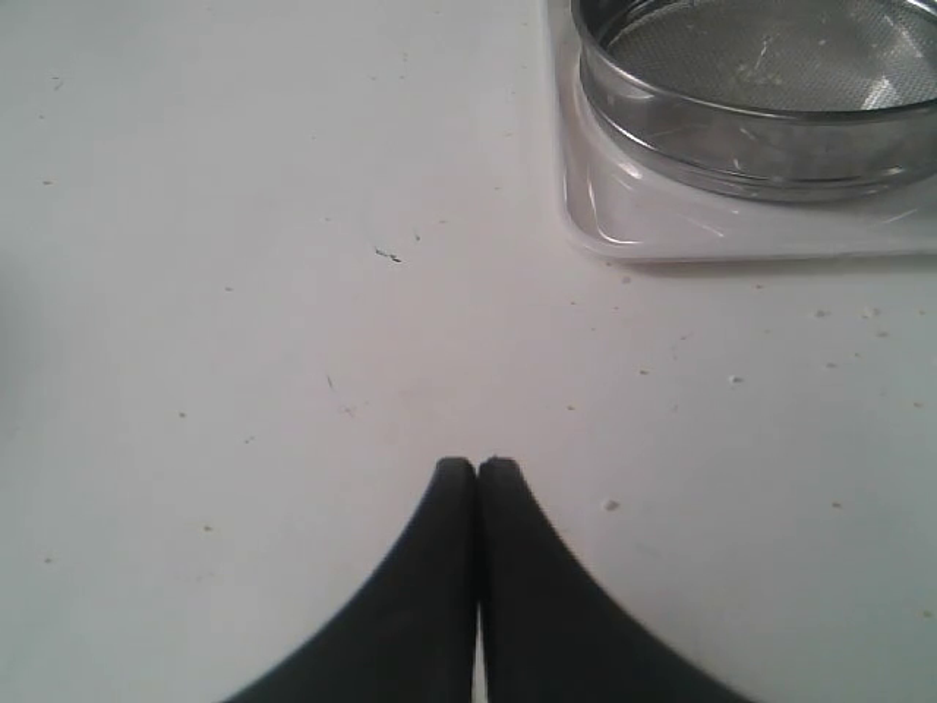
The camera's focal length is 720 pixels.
**How far in front of the tool tip does the sieve sit along the gripper's pointing direction, ignoring sideways offset, in cm? Round it.**
21 cm

**How much lateral travel brings the tool tip in line with the sieve, in cm? Round it.**
9 cm right

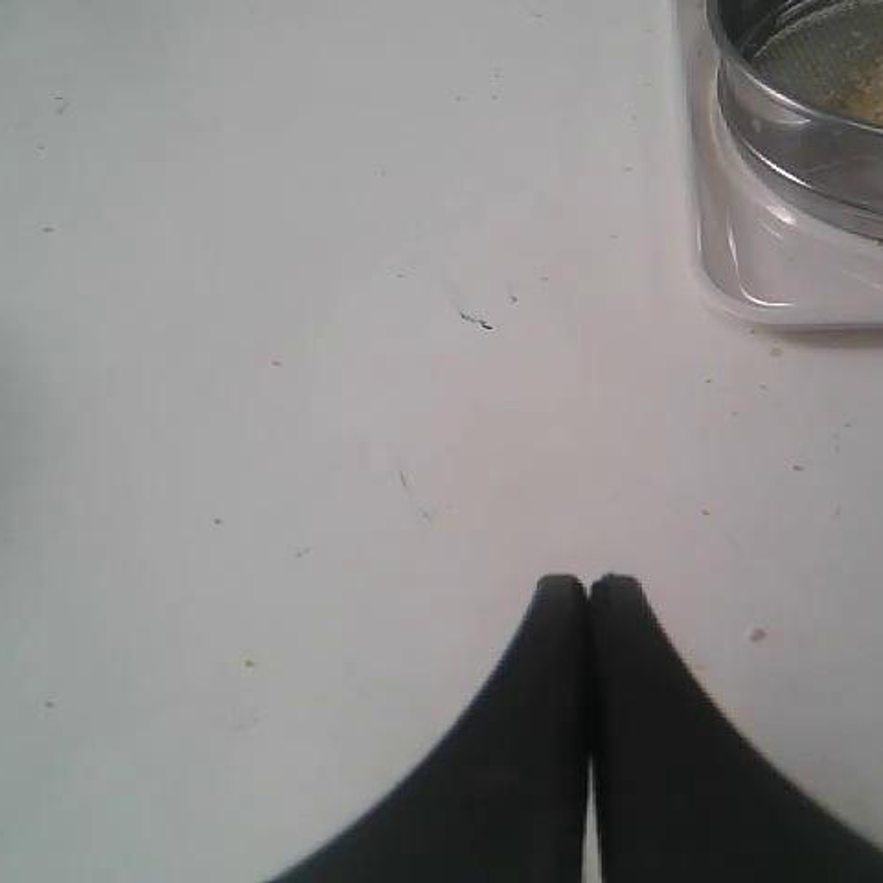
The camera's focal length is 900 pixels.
**How far in front of the tool tip does the sieve sit along the gripper's pointing direction, ignoring sideways offset, in cm? Round it.**
34 cm

**How much lateral travel brings the tool tip in line with the sieve, in cm? Round it.**
10 cm right

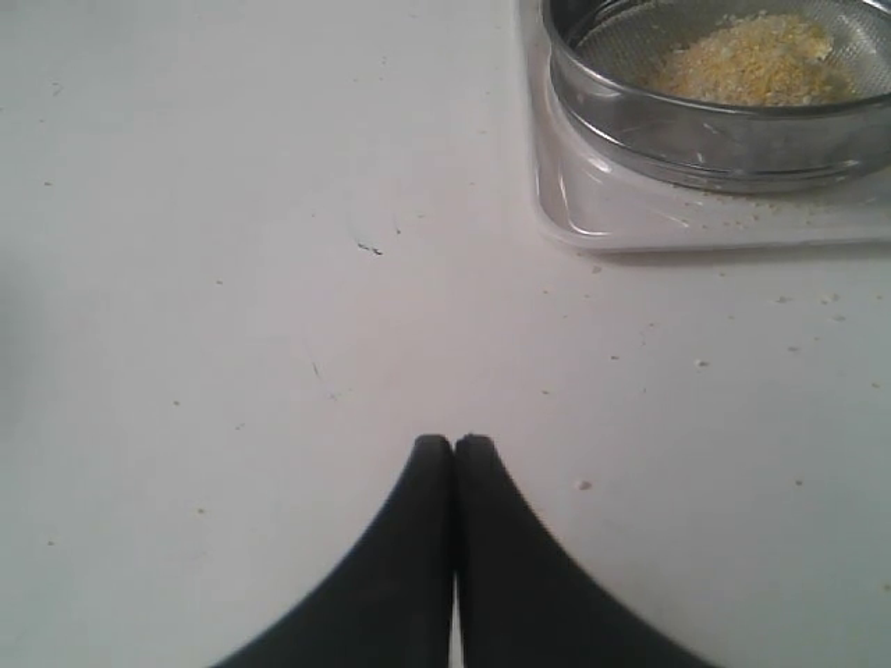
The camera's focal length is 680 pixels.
**How far in front of the tool tip does the sieve sit along the gripper's pointing direction, ignoring sideways offset, in cm? Round it.**
33 cm

**How much lateral travel brings the tool tip in line with the sieve, in cm? Round it.**
10 cm right

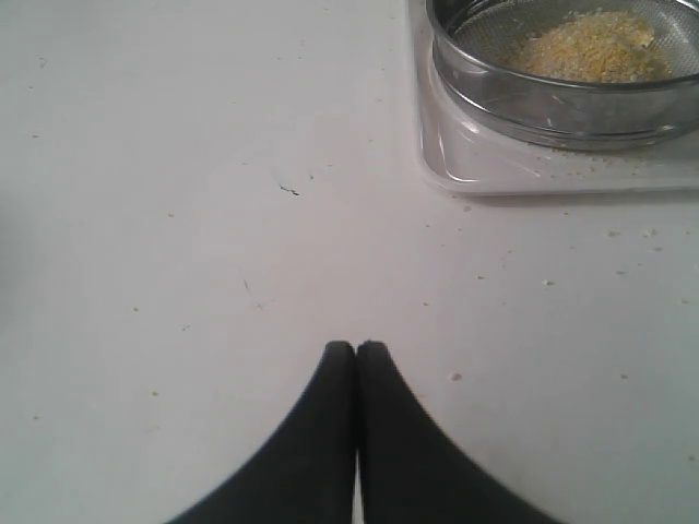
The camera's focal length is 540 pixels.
**How far in front of the tool tip does the sieve sit along the gripper's pointing direction, ignoring sideways offset, in cm? Round it.**
34 cm

**How much lateral travel brings the tool tip in line with the sieve, in cm? Round it.**
10 cm right

